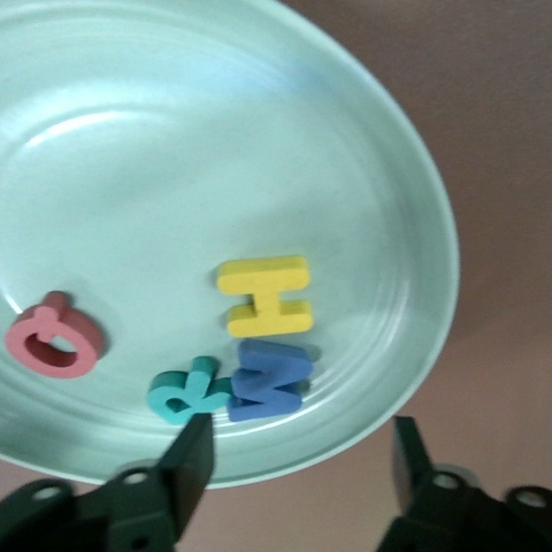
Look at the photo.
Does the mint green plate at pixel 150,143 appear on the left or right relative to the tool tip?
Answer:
left
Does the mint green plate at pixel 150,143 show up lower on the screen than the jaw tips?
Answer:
no
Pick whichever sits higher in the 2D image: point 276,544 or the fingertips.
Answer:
the fingertips
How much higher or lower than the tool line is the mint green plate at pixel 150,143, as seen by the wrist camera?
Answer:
4.2 inches up
